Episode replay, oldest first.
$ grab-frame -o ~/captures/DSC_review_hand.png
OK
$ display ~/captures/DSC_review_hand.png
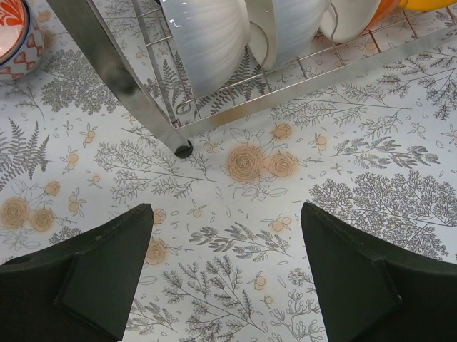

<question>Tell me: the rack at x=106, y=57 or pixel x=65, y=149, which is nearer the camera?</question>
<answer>the rack at x=106, y=57</answer>
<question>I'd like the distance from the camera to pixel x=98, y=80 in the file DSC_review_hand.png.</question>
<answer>approx. 0.362 m</answer>
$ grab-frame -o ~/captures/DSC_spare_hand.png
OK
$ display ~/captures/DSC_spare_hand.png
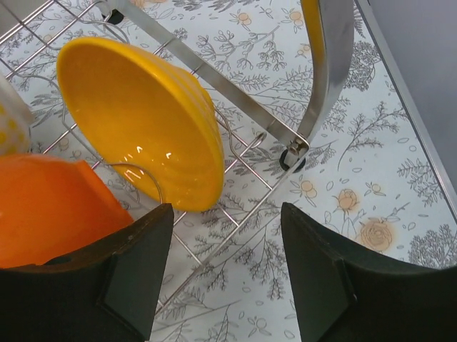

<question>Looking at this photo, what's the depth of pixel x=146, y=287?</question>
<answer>approx. 0.102 m</answer>
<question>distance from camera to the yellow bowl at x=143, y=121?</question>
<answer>approx. 0.191 m</answer>
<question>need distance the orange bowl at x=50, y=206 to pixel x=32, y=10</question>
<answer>approx. 0.242 m</answer>
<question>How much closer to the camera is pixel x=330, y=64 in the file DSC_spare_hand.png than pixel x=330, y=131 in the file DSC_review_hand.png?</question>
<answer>0.187 m</answer>
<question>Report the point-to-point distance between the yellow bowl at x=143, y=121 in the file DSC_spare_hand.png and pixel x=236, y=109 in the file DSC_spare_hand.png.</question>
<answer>approx. 0.118 m</answer>
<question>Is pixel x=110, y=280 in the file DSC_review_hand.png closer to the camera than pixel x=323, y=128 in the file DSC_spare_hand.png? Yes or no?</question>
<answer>yes</answer>
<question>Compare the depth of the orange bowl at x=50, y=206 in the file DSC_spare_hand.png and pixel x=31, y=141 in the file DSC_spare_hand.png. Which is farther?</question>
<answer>pixel x=31, y=141 in the file DSC_spare_hand.png</answer>
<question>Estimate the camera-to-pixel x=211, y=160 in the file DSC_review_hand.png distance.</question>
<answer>approx. 0.323 m</answer>
